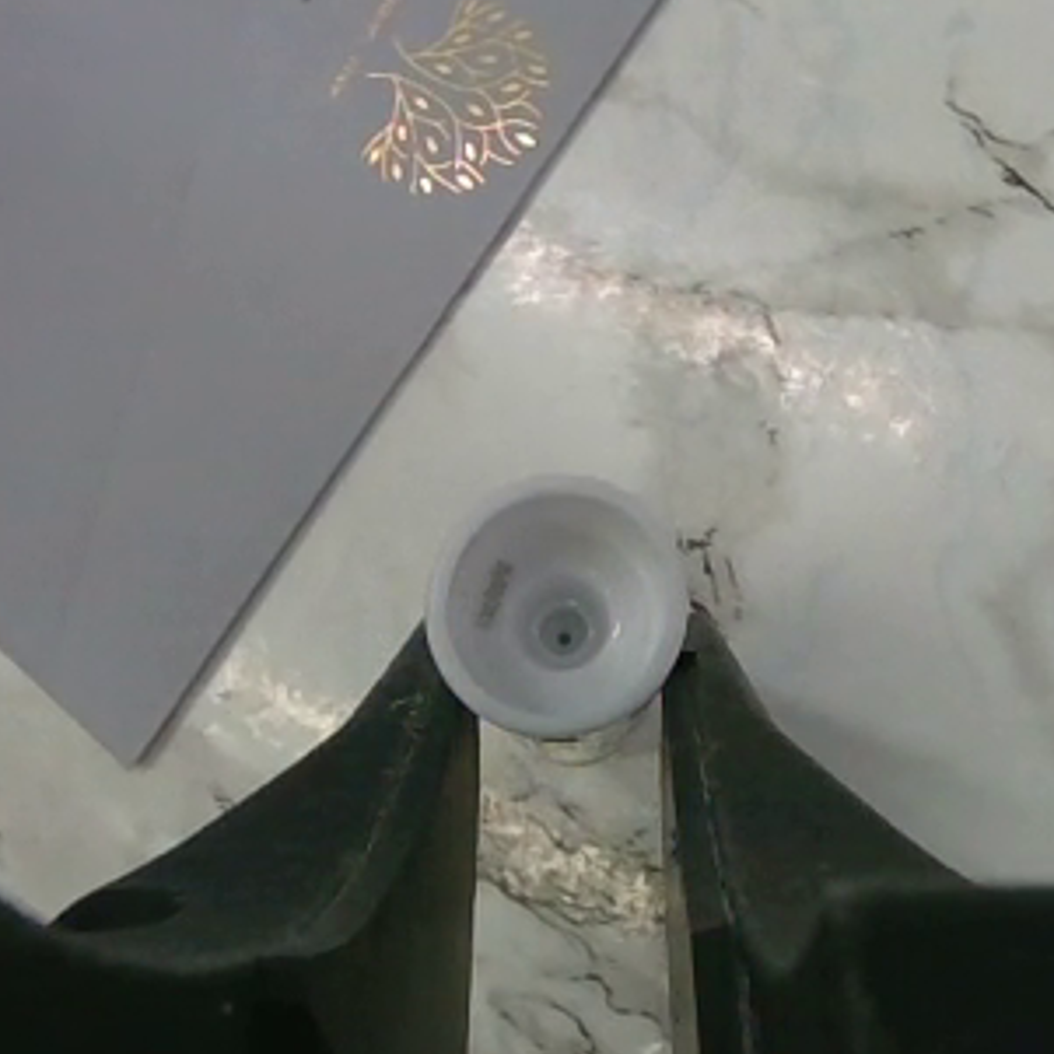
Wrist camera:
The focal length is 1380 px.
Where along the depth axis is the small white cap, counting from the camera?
11.4 cm.

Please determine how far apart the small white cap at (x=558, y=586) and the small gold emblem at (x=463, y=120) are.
11.3 cm.

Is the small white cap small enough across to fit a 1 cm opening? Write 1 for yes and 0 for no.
0

